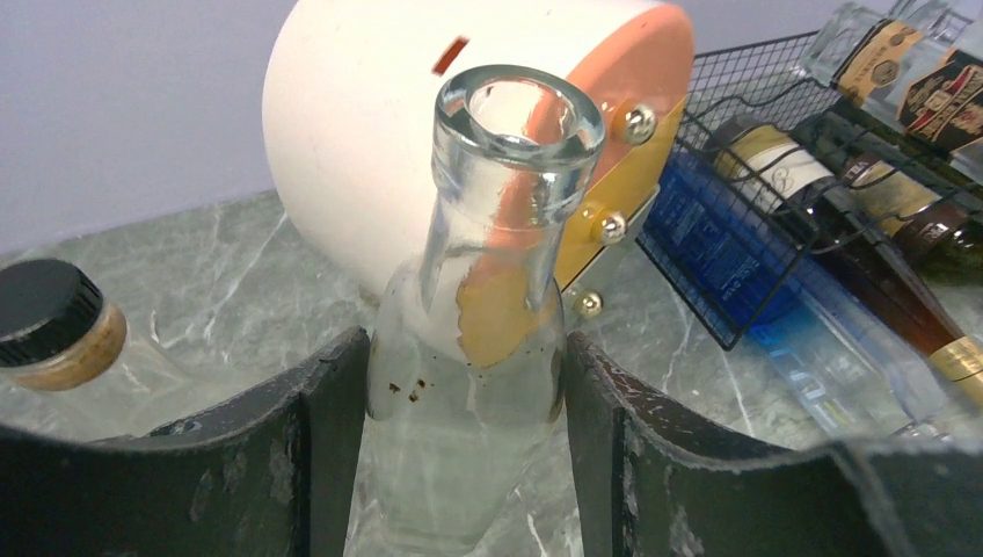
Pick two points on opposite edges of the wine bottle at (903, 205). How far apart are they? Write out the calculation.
Actual size ≈ 19.6 cm
Edges: (807, 119), (975, 270)
Size in pixels = √((975 − 807)² + (270 − 119)²) = 226 px
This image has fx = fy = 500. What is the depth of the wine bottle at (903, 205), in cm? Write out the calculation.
Distance = focal length × actual size / size in pixels = 500 × 19.6 / 226 = 43.4 cm
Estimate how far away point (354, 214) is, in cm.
26.8
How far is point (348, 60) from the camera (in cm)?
24.8
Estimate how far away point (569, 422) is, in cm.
12.9
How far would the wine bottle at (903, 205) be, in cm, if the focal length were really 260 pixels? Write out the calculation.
Distance = focal length × actual size / size in pixels = 260 × 19.6 / 226 = 22.5 cm
